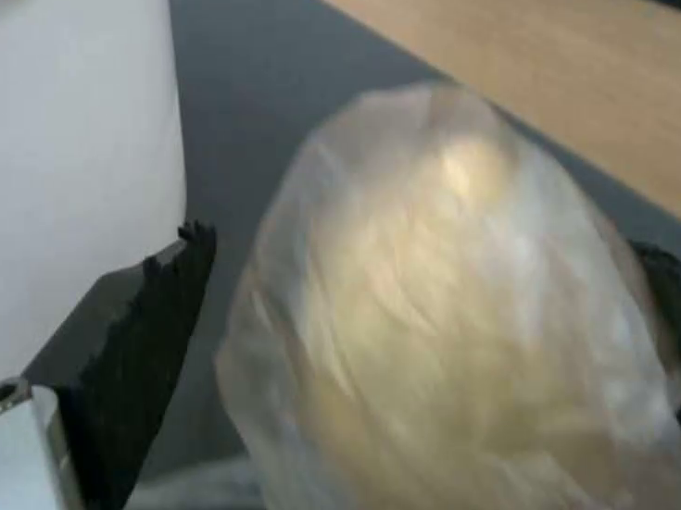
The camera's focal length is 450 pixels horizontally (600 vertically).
How far is the point at (199, 176) from me, looking through this camera? Give it in inches.
=> roughly 7.0 inches
How far is the point at (215, 205) from where the picture was taken? Give it in inches.
=> roughly 6.6 inches
Tell me how far into the scene the point at (617, 29) sits, measured from the camera. Give it in inches.
=> roughly 9.0 inches
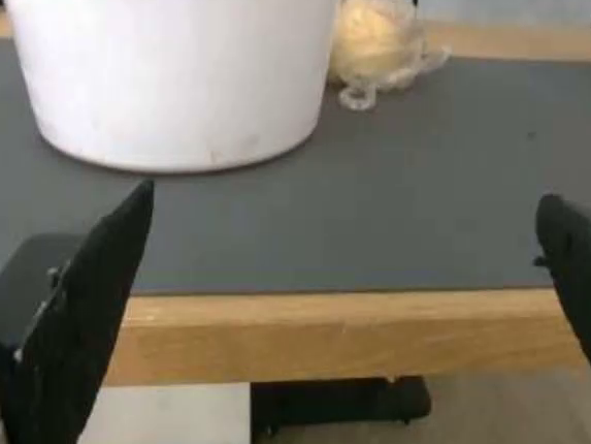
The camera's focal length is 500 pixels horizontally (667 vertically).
How far is the point at (376, 407) from me, looking through this camera? Give it in inches.
=> roughly 48.6 inches
How far is the point at (326, 263) from where the picture was taken? Give it in inches.
=> roughly 9.1 inches
Tell me how far into the scene the point at (48, 307) sits, measured from the camera. Give it in inches.
=> roughly 3.3 inches
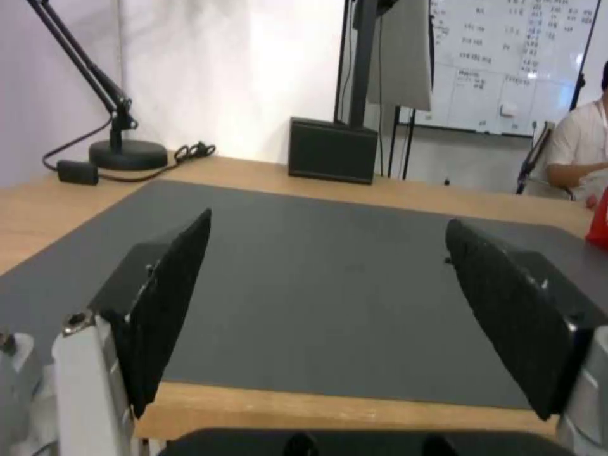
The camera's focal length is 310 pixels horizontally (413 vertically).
How far is the point at (337, 341) from me, looking through this camera? Give it in inches.
=> roughly 10.1 inches
How far is the point at (578, 136) from where the picture was taken? Give it in inches.
=> roughly 70.5 inches
Tell me how far into the scene the point at (505, 102) sits, measured from the camera. Give it in inches.
=> roughly 107.1 inches
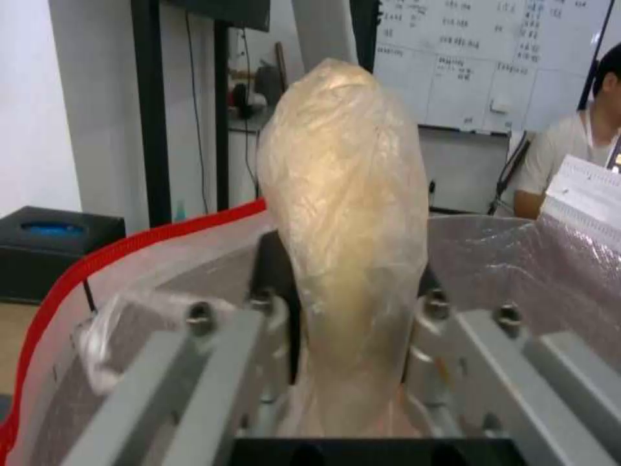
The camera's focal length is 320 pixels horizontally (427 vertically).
How far is the point at (393, 74) from me, looking through this camera? Give it in inches.
=> roughly 93.2 inches
How far is the point at (471, 74) from where the picture was taken? Give it in inches.
=> roughly 91.5 inches
Tell me how far into the scene the point at (223, 188) sits, measured from the camera. Give it in inches.
=> roughly 51.7 inches
